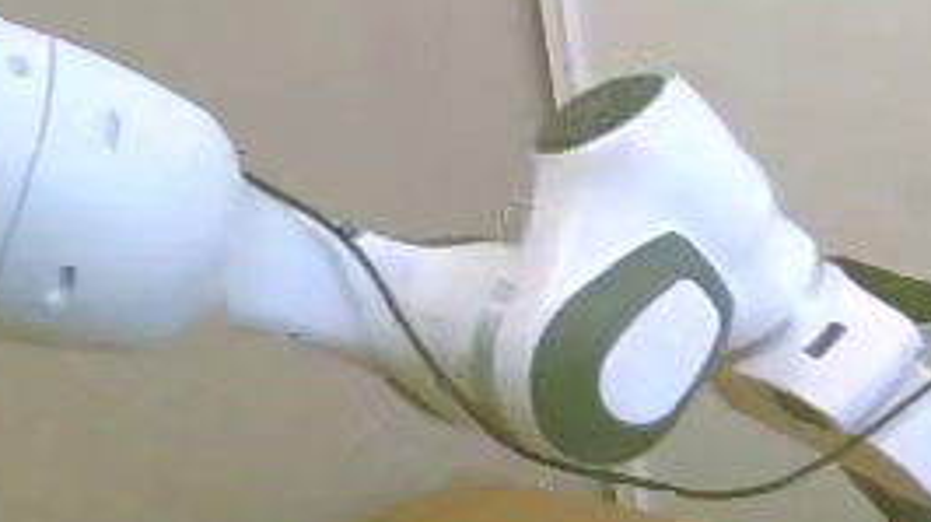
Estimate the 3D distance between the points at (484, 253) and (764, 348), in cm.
14.5
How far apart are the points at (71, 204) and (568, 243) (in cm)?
21.7
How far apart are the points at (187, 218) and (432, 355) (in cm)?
20.0
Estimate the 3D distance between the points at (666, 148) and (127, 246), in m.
0.241
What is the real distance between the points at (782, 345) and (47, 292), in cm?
33.5
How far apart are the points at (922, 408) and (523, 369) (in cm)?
19.2
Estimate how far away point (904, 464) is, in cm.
65.9
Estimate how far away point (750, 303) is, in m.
0.662
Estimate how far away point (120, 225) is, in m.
0.467
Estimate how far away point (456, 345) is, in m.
0.649
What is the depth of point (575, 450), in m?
0.611
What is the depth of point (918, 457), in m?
0.660
